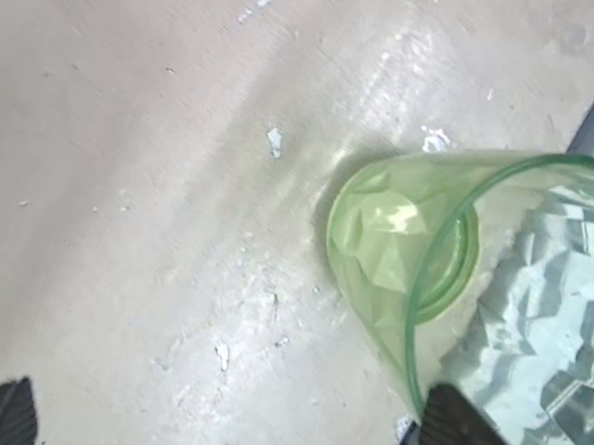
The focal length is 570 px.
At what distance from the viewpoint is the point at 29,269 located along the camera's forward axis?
0.208 metres

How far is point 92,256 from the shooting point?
21.3cm

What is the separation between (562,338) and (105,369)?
0.516ft

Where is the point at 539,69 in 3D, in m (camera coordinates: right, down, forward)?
(0.101, -0.062, 0.248)

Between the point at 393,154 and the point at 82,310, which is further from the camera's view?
the point at 393,154

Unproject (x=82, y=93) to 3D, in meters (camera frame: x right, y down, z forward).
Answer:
(-0.080, -0.044, 0.199)

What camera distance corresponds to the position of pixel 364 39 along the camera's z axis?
0.224 meters

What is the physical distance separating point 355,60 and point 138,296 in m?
0.120

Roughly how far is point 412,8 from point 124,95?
0.120 m

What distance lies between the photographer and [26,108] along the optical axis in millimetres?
195

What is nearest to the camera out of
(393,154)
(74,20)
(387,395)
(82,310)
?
(74,20)

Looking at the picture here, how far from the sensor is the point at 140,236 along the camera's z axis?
8.51 inches

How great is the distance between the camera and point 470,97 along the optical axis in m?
0.242

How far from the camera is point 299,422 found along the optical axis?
249mm

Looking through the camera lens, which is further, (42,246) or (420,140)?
(420,140)

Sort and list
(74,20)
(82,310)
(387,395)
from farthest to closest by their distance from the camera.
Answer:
(387,395) → (82,310) → (74,20)

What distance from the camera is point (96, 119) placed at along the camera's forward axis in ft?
0.664

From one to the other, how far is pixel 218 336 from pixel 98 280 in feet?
0.168

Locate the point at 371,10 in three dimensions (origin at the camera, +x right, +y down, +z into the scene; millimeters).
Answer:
(29, -80, 223)

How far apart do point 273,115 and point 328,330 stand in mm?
84

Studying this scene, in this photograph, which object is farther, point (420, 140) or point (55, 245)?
point (420, 140)

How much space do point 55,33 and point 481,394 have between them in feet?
0.620

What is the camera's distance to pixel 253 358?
0.238m
